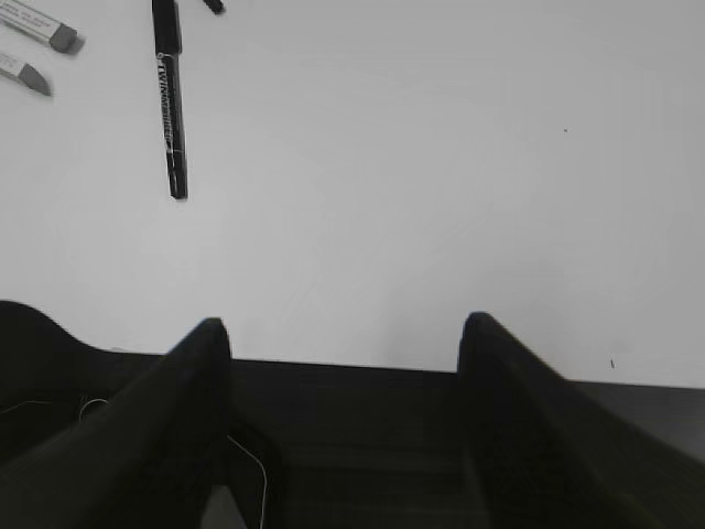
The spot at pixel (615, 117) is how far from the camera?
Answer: 0.365 metres
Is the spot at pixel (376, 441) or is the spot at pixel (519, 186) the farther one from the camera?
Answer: The spot at pixel (376, 441)
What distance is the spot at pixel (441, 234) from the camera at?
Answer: 0.338 metres
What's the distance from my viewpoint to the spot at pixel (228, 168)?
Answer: 0.337 metres
